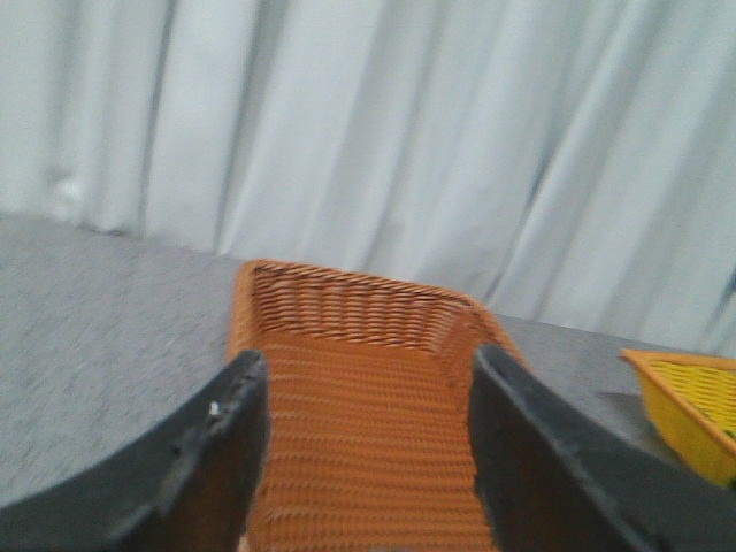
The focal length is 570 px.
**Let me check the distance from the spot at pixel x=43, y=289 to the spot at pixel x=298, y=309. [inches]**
8.7

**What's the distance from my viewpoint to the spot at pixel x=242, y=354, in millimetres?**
107

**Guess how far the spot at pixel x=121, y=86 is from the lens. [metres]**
0.562

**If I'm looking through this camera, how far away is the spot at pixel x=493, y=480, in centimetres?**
9.9

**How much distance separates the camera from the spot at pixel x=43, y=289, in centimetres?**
49.7

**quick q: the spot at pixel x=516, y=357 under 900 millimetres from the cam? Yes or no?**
Yes.

